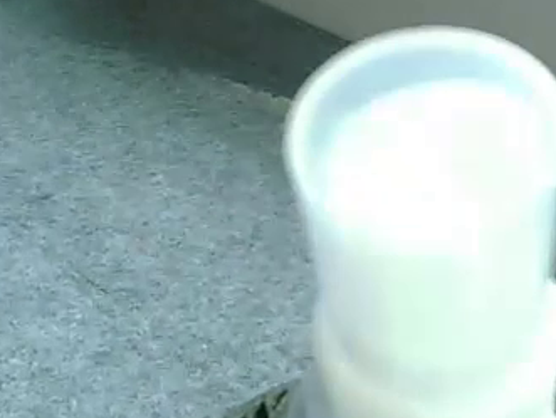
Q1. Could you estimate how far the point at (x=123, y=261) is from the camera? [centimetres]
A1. About 41.0 centimetres.

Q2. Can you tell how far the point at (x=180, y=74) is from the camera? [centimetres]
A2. About 56.7 centimetres.

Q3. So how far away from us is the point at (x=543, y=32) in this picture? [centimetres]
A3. About 47.6 centimetres.

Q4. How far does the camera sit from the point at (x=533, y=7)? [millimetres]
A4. About 474 millimetres.

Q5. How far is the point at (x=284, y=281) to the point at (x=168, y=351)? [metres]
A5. About 0.070 metres.

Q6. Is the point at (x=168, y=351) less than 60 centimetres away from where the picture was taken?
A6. Yes.

